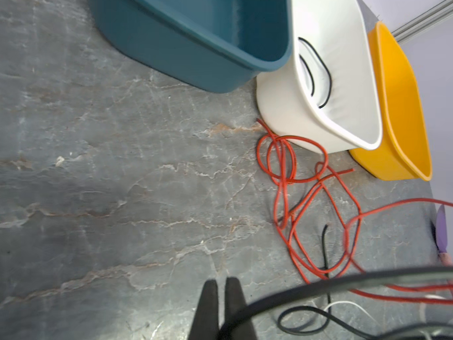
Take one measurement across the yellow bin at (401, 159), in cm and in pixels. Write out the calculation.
True span ≈ 25.1 cm
Edge pixels: (390, 33), (390, 180)
Span in the image = 180 − 33 = 147 px
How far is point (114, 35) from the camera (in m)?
0.155
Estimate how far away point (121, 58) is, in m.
0.174
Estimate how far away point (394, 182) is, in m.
0.437
